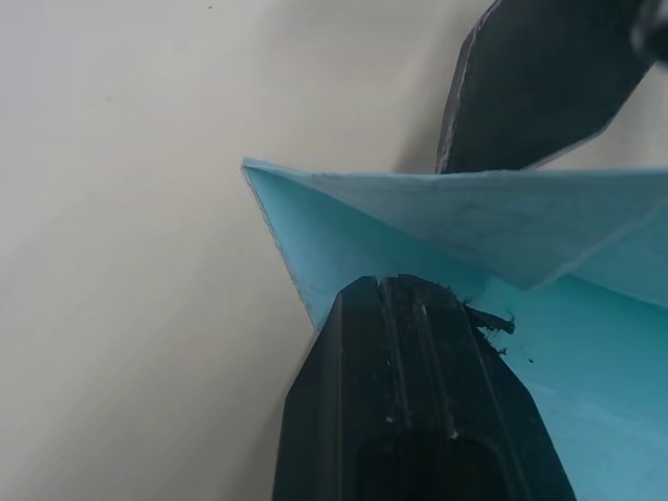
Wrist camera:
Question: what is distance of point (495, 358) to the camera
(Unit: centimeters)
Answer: 6.8 cm.

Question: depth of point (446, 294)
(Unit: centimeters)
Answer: 7.6 cm.

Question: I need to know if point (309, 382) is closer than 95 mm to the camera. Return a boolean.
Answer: True

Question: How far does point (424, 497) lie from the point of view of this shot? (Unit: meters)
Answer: 0.057 m.

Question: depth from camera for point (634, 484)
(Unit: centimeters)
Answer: 9.4 cm.

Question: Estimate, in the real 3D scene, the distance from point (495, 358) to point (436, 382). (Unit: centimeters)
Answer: 1.3 cm.

